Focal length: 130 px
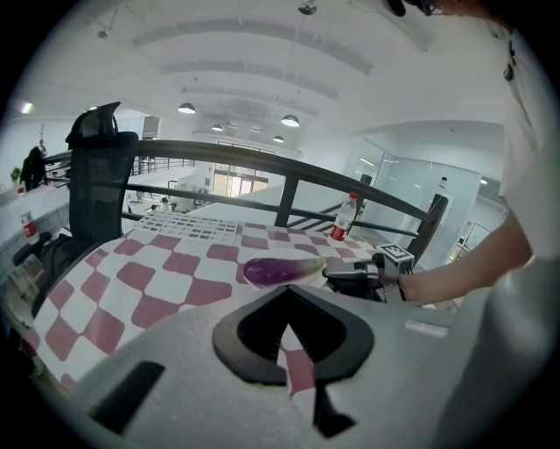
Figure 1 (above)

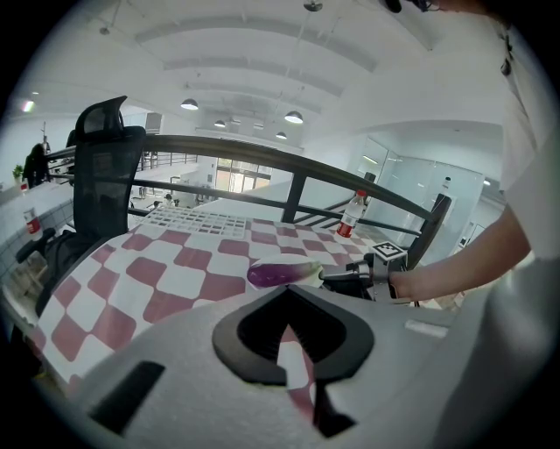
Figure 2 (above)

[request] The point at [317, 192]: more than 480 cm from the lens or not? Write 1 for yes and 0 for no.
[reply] 0
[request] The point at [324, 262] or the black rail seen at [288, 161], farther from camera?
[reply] black rail seen at [288, 161]
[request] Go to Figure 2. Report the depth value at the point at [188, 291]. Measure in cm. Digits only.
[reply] 21.0
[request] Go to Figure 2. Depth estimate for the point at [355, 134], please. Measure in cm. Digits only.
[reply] 268.7
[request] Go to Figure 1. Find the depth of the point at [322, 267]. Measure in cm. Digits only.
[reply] 27.1
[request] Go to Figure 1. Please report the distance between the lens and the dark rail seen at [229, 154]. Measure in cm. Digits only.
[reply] 49.6
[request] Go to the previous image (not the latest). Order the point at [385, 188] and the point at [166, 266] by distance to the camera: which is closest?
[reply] point at [166, 266]
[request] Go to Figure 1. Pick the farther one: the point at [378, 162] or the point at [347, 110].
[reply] point at [378, 162]
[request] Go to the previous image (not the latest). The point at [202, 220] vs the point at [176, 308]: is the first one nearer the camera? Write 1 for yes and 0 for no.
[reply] 0
